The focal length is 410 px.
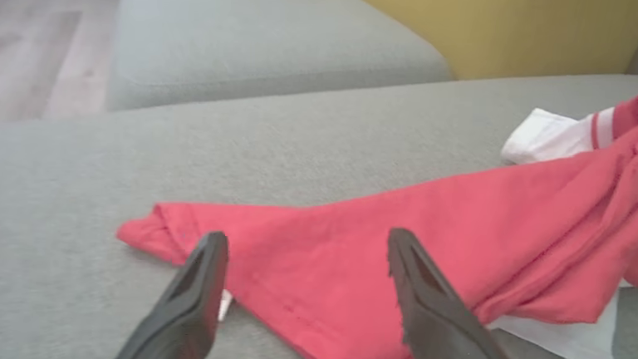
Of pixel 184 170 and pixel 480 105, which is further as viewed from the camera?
pixel 480 105

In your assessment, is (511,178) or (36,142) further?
(36,142)

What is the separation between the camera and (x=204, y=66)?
1.915ft

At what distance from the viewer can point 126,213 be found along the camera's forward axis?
10.39 inches

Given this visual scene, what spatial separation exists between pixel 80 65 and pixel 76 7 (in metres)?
0.896

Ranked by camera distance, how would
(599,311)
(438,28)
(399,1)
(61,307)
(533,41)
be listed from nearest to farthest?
(599,311) → (61,307) → (533,41) → (438,28) → (399,1)

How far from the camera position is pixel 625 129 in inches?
10.62

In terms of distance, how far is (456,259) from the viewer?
0.690 feet

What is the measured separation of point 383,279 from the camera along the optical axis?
0.685ft

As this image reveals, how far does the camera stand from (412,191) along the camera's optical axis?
9.90 inches

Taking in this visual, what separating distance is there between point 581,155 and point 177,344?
26.2 cm

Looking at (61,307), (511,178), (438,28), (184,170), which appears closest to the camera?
(61,307)

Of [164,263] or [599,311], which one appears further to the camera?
[164,263]

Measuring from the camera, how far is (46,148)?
33.3 centimetres

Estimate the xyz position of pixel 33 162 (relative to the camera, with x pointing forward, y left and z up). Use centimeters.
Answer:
(31.4, 22.8, 1.4)

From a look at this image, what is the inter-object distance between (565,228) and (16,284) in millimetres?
297

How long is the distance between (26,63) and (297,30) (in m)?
1.308

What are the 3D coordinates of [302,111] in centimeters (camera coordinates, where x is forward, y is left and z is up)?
(40.7, 1.6, 6.7)

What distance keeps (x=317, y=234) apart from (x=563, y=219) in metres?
0.128

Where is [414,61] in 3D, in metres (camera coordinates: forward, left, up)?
(0.682, -0.155, 0.193)

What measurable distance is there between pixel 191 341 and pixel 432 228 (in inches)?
7.06

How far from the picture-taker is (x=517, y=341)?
208 millimetres

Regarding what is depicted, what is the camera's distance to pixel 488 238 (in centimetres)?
21.5
